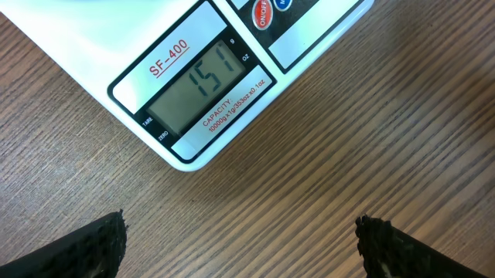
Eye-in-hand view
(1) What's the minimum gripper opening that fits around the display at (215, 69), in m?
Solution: 0.019 m
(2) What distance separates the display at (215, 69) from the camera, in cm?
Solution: 12.9 cm
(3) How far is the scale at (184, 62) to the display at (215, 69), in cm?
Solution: 1.6 cm
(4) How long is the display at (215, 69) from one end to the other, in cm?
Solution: 5.1 cm
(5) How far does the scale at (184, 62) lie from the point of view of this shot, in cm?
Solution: 12.4 cm
